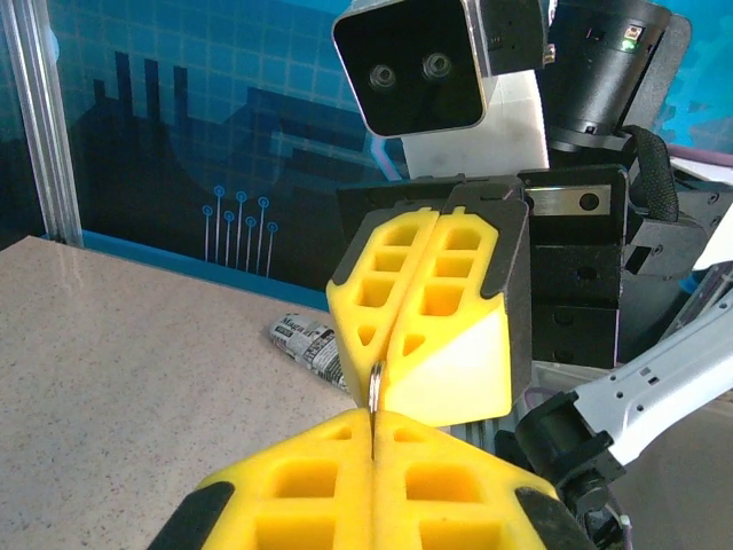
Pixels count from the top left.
Question: Work out how far the point at x=247, y=177 is from the camera's viewpoint. Give it in meters.
Answer: Approximately 0.680 m.

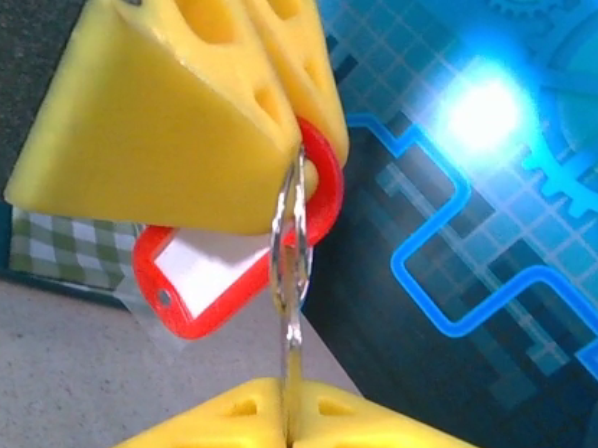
Question: Work out how far the point at x=457, y=392 is from the camera's viewpoint. Give it in meters.
Answer: Approximately 0.703 m.

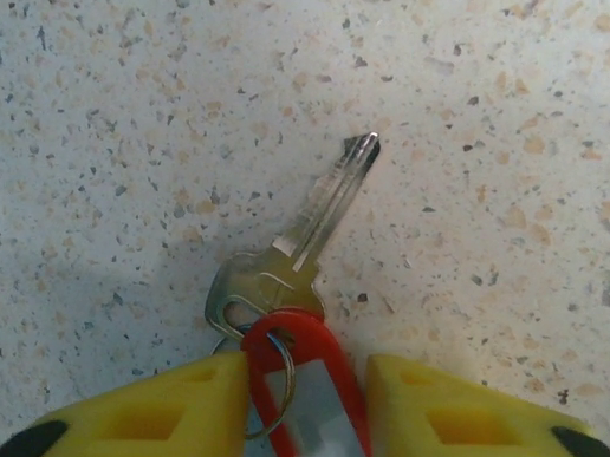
Question: Work out how far the table at x=99, y=69 is from the camera's viewpoint. Give it in meters.
Answer: Approximately 0.104 m.

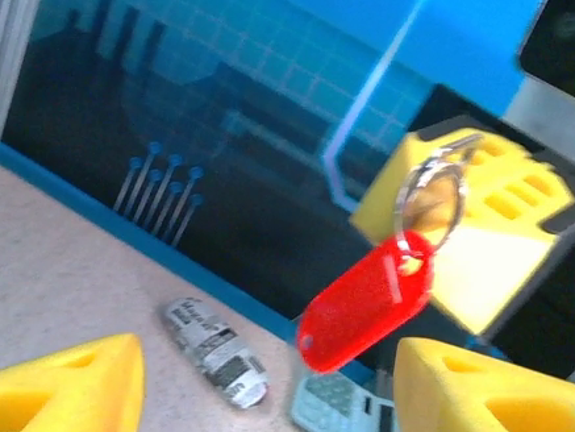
Question: Work out how far the point at x=498, y=304 is from the camera's viewpoint. Give it in meters.
Answer: Approximately 0.140 m.

